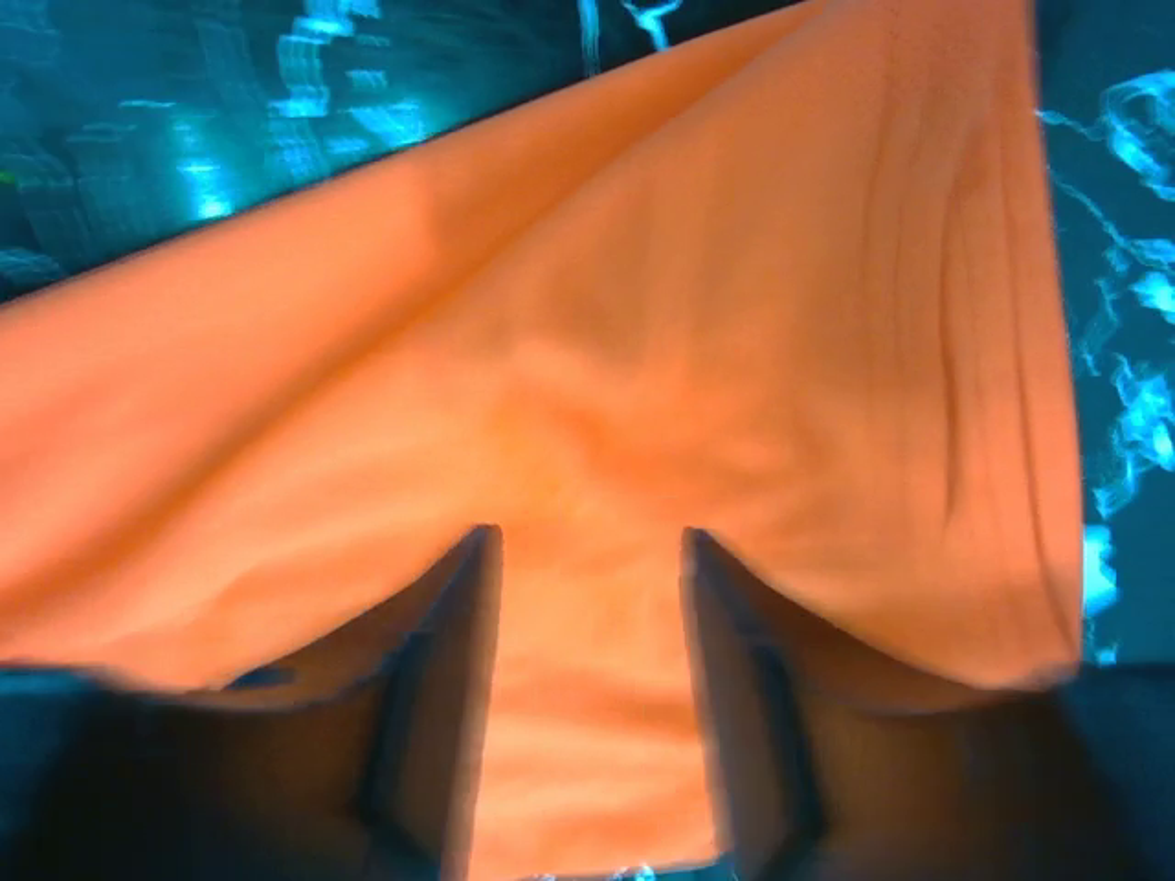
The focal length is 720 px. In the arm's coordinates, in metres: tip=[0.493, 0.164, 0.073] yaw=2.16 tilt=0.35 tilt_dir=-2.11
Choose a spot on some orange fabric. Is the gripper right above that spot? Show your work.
Orange fabric: pixel (727, 289)
Where the gripper would land: (618, 415)
Gap right in the image ≈ 0.027 m
Gap up in the image ≈ 0.036 m
Image right, in the arm's axes = (cos(yaw), sin(yaw)) = (cos(2.16), sin(2.16)) = (-0.556, 0.831)
Image up, in the arm's axes = (-sin(yaw), cos(yaw)) = (-0.831, -0.556)
Move = gap right · image right + gap up · image up = 0.027 · (-0.556, 0.831) + 0.036 · (-0.831, -0.556) = (-0.045, 0.002) m
New position = tip + move = (0.493, 0.164) + (-0.045, 0.002) = (0.448, 0.166) m
Length of the move = √((-0.045)² + 0.002²) = 0.045 m
Lined up (within 0.02 m)? 0.045 ≥ 0.02, so no
